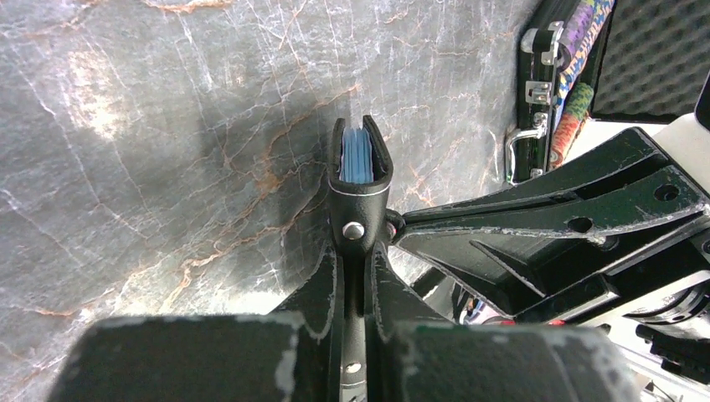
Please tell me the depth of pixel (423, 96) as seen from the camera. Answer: 23.8cm
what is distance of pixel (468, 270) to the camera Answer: 18.8cm
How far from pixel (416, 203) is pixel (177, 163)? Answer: 19.0cm
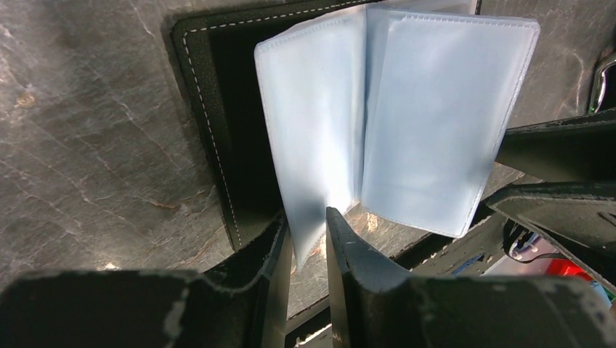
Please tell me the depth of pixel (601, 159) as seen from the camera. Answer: 13.5cm
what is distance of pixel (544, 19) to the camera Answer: 21.6cm
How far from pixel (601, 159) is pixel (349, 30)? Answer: 12.2cm
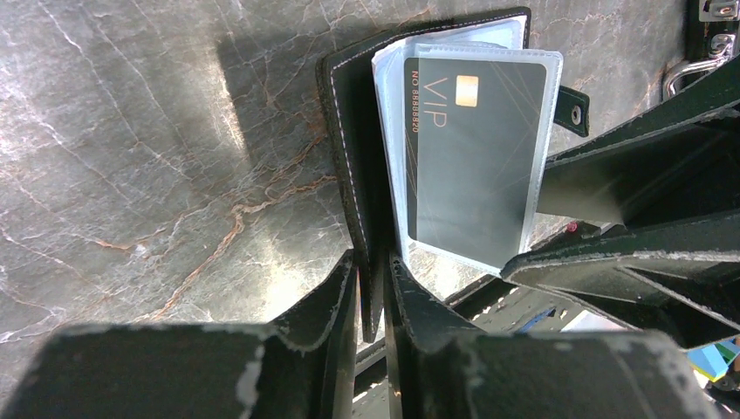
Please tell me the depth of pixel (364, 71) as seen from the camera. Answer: 13.4cm
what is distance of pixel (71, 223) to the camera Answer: 11.2cm
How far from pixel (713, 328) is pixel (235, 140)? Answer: 18.4cm
